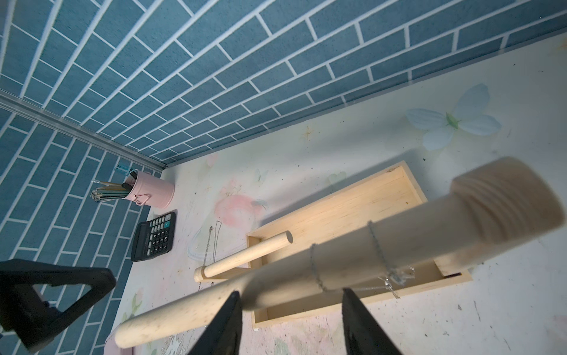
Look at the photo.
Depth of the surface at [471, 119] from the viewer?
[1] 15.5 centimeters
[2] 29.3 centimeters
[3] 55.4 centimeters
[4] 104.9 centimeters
2
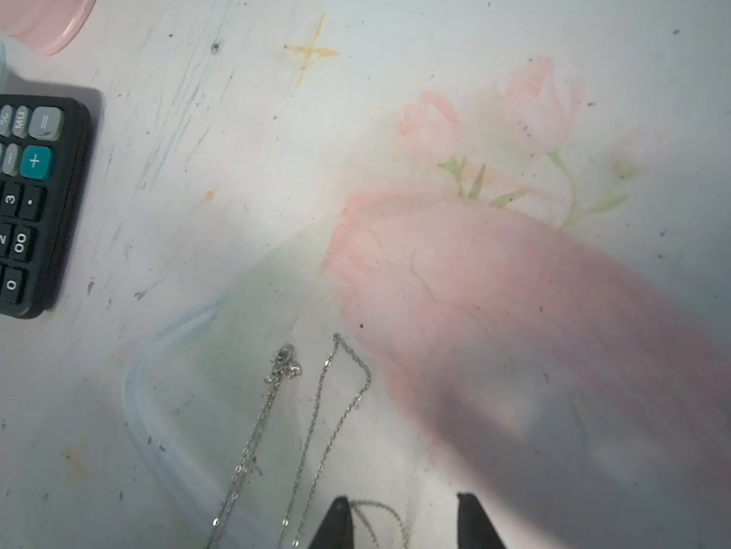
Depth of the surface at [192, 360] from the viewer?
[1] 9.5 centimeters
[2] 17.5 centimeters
2
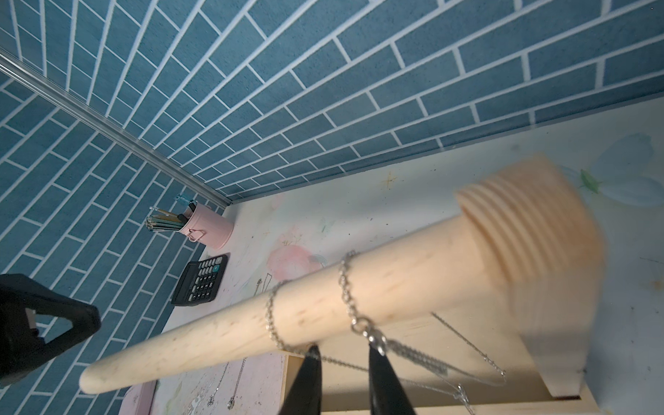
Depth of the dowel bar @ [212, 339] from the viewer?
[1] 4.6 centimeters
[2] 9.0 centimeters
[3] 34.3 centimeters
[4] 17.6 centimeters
2
